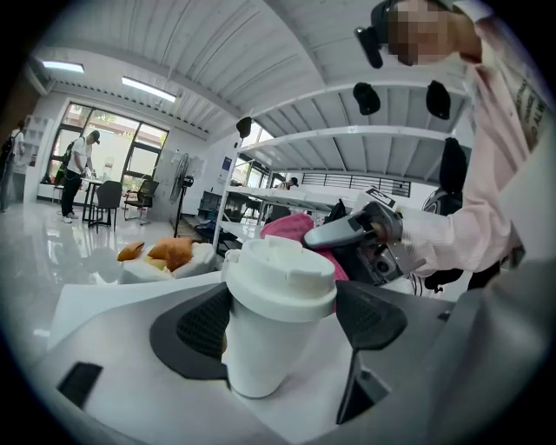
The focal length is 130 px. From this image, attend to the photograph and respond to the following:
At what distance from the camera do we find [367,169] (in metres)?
1.017

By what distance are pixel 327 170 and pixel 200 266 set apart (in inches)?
57.85

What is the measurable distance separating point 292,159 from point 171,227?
10.041ft

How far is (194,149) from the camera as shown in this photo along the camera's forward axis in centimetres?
330.7

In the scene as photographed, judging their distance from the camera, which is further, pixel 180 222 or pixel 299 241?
pixel 180 222

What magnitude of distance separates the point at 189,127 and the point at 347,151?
4526 millimetres

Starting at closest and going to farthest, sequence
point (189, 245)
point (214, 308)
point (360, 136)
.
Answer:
point (214, 308), point (360, 136), point (189, 245)

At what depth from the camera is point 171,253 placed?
2.723ft

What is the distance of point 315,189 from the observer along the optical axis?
6353 millimetres

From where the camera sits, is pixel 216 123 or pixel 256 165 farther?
pixel 256 165

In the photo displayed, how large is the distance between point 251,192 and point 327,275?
1016 millimetres

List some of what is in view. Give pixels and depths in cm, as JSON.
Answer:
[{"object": "cloth", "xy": [295, 230], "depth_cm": 16.2}, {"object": "white lidded drink cup", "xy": [271, 317], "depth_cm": 5.5}]

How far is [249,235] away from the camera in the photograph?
104.9 centimetres

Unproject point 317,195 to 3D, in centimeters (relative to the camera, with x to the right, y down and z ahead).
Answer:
(19.2, -13.4, 68.6)

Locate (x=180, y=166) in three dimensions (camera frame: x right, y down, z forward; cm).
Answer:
(-146.9, -78.9, 154.0)

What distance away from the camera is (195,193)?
3468mm

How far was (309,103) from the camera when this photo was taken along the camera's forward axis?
0.897 metres

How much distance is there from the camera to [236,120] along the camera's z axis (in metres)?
2.476
